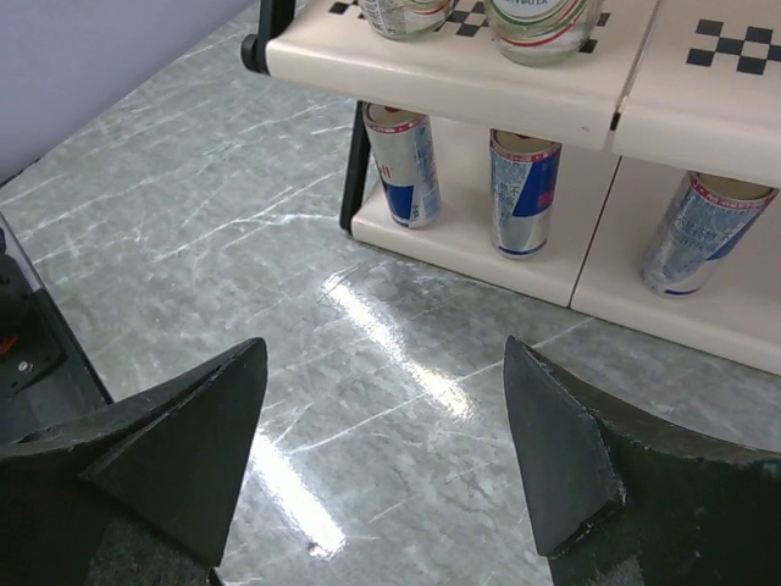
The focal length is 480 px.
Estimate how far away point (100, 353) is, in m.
0.52
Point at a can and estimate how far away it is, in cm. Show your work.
Pixel: (525, 195)
Opposite edges: (492, 192), (552, 200)
Size in the image = sqrt((552 - 492)^2 + (200 - 192)^2) = 61 px
Physical size: about 4.8 cm
Distance = focal length * physical size / size in the image = 480 * 4.8 / 61 = 37.8 cm
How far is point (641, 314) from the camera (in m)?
0.41
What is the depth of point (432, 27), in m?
0.30
